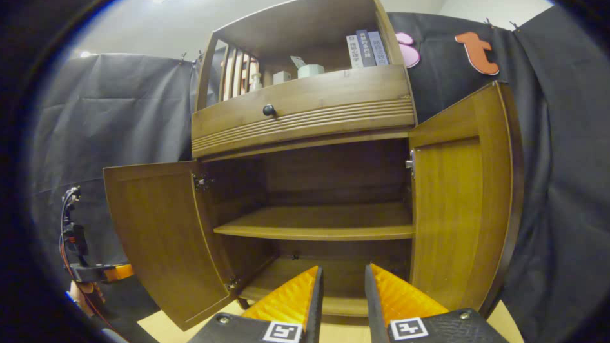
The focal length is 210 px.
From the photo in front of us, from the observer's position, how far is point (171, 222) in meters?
0.42

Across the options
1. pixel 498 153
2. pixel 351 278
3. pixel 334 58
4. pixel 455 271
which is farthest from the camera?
pixel 334 58

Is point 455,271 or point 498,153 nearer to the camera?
point 498,153

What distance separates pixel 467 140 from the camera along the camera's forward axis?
0.12m

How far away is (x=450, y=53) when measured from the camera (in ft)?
1.96

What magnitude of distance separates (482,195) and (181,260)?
0.60 meters

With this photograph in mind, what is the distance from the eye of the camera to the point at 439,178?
0.20 m

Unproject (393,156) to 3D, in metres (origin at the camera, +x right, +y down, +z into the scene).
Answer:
(0.305, -0.060, 0.675)

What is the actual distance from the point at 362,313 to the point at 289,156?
65.6cm

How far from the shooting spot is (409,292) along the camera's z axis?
8.8cm

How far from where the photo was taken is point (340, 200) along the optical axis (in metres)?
0.75

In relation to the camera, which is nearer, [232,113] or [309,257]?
[232,113]

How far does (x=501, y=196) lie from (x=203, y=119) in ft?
1.95

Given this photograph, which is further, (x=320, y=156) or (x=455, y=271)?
(x=320, y=156)

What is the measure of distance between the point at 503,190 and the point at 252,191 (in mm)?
756

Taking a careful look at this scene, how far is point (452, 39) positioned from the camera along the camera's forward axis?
0.59m

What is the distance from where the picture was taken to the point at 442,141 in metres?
0.18

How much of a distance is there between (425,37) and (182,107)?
1.24m

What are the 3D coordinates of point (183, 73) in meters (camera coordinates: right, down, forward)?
(-0.752, -0.655, 0.961)

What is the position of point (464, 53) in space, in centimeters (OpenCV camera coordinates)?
(65.5, -61.6, 56.8)

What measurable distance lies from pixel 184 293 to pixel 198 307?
74 millimetres

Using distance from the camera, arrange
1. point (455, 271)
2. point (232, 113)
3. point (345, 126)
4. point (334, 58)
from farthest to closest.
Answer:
point (334, 58), point (232, 113), point (345, 126), point (455, 271)

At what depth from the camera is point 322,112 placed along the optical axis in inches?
15.02
